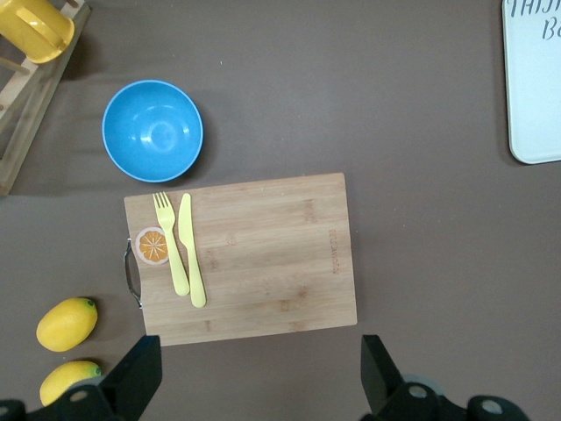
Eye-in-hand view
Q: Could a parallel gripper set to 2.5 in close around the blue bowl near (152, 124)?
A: No
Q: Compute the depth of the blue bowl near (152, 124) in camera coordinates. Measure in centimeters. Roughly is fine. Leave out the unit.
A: 49
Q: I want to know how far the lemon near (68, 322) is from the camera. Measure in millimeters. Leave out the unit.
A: 480
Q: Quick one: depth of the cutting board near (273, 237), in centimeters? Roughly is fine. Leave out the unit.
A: 51
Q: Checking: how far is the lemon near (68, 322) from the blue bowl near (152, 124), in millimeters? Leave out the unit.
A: 306
